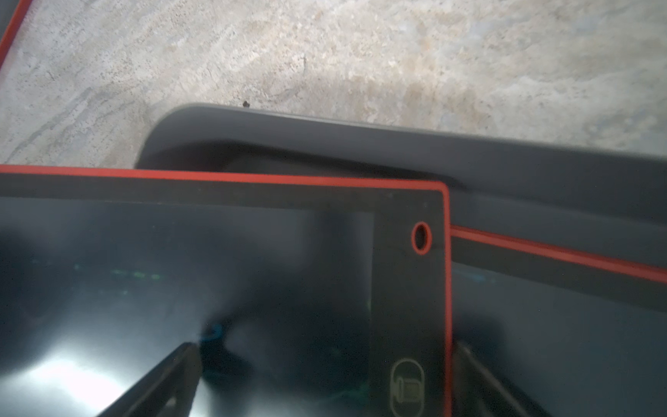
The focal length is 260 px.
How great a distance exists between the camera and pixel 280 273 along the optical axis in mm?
99

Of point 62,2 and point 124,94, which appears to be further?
point 62,2

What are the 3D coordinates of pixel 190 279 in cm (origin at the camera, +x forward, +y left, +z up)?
(10.0, 5.6, -2.6)

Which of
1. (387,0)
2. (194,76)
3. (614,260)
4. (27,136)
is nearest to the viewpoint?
(614,260)

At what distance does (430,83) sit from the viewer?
0.403ft

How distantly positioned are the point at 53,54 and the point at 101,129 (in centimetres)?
8.3

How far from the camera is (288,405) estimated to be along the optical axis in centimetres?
9.5

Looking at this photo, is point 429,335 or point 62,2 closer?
point 429,335

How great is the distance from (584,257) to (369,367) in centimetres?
8.5

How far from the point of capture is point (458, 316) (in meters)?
0.10

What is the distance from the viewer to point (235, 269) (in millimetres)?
100

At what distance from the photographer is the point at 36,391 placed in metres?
0.10

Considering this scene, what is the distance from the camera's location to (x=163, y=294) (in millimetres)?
100

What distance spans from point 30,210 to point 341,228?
0.13 m

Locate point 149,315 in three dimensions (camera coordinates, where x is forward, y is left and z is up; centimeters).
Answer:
(9.9, 7.2, -3.9)

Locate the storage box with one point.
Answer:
[374, 143]

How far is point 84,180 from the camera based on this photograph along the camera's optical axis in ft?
0.33

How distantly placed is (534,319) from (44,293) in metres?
0.19
